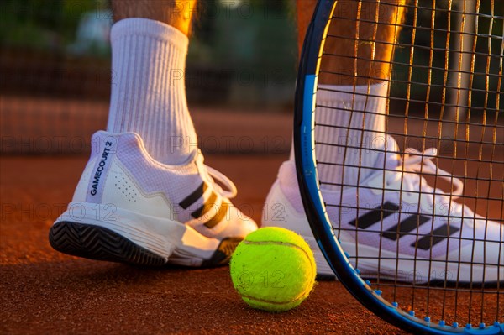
the white tennis shoe at <149, 210> how wide Answer: 0.108 meters
is the white shoe upper at <401, 223> thinner than 0.1 meters across
True or false? Answer: false
The yellow tennis ball — how wide is it in reality? Answer: 0.069 meters
